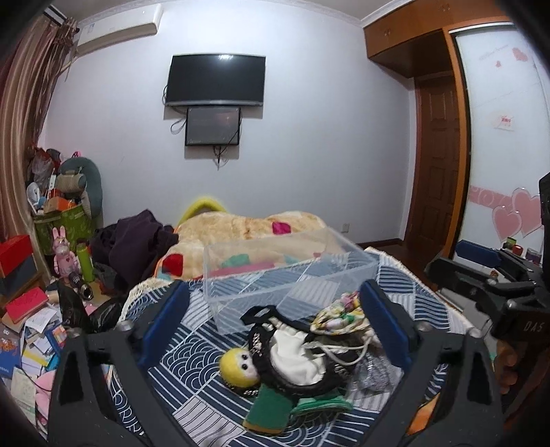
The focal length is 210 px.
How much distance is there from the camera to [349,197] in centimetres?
191.0

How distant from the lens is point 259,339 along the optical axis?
0.652ft

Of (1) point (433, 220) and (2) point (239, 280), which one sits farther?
(1) point (433, 220)

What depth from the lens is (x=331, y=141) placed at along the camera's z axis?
5.577ft

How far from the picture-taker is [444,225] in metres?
1.59

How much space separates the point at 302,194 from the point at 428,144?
59.83 inches

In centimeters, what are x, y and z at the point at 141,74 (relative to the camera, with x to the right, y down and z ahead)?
(-105.4, -116.0, 109.7)

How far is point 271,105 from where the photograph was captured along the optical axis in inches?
58.20

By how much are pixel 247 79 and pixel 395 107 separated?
158.5 centimetres

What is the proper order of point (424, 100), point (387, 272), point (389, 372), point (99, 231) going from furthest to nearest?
point (424, 100) → point (99, 231) → point (387, 272) → point (389, 372)

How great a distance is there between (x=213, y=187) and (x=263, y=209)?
44.3 cm

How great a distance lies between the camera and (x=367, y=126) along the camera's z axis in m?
1.75

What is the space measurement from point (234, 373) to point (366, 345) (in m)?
0.14

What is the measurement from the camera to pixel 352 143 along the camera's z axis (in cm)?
175.5

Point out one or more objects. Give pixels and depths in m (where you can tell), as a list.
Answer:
- blue-and-white patterned bedspread [193,347]: 0.235 m
- black-and-white pouch [299,358]: 0.195 m
- little yellow-headed doll [239,370]: 0.177 m
- clear plastic bin [285,272]

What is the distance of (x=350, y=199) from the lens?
191.8 centimetres

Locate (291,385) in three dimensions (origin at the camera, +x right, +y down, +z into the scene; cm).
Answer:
(1.5, 14.9, 15.1)

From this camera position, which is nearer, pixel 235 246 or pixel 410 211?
pixel 235 246
